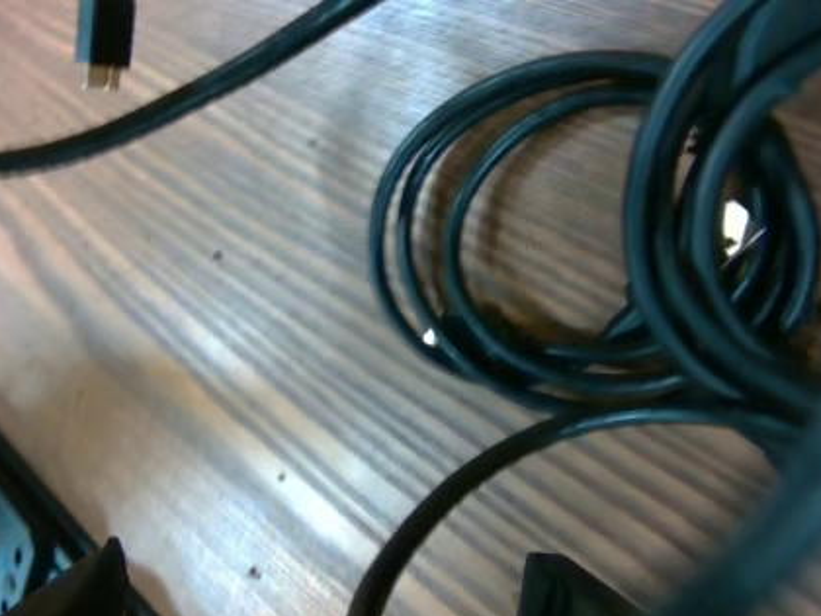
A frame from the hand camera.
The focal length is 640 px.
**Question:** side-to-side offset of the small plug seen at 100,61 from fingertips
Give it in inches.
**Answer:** Left: 2.5 in

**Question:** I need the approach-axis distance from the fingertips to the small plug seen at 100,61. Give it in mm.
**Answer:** About 113 mm

